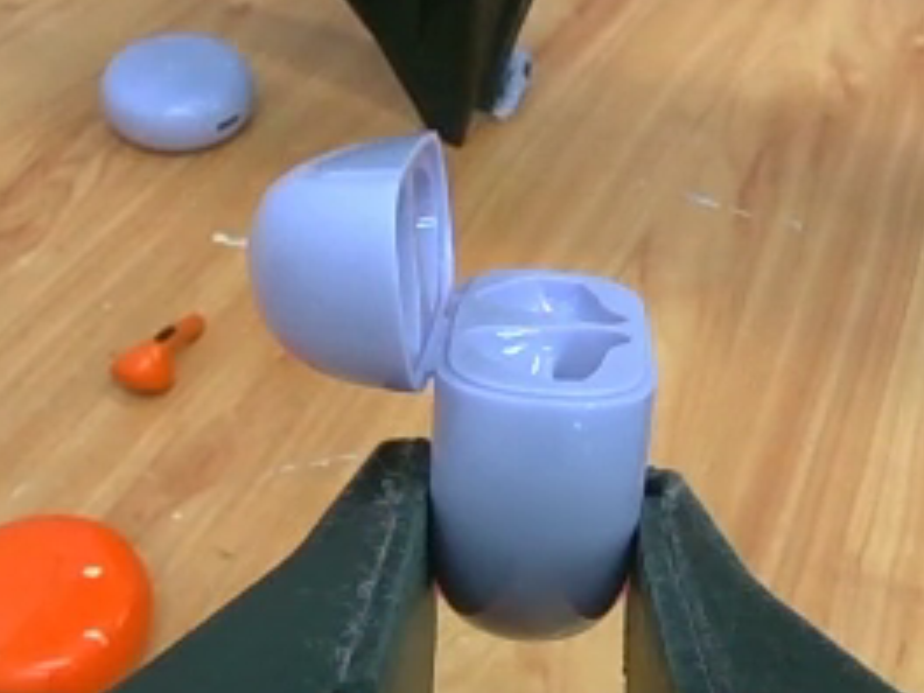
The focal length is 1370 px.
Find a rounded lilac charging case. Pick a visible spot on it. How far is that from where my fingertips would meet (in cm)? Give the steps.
Where the fingertips would meet: at (532, 487), depth ≈ 14.9 cm
Rounded lilac charging case: at (537, 358), depth ≈ 12.5 cm
Ahead = object depth - fingertip depth = 12.5 - 14.9 = -2.4 cm
Right of the fingertips ≈ 0.1 cm
Down from the fingertips ≈ -1.5 cm
Straight-line distance = √(ahead² + right² + down²) = √((-2.4)² + 0.1² + (-1.5)²) = 2.8 cm
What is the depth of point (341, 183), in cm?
12.6
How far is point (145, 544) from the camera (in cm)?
33.3
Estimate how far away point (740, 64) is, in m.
0.510
